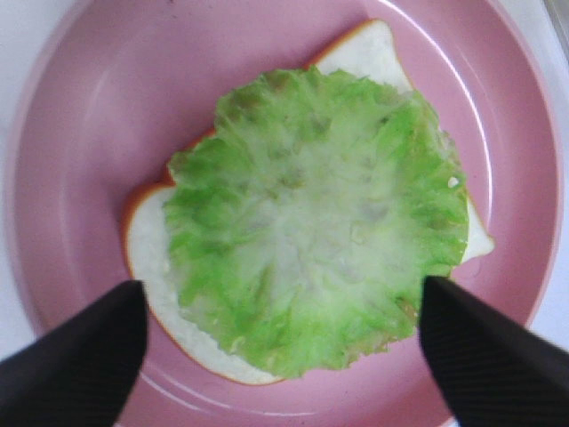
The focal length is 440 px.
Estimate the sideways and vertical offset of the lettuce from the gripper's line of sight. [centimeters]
1.2 to the right, 0.8 up
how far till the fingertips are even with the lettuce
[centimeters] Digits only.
4.8
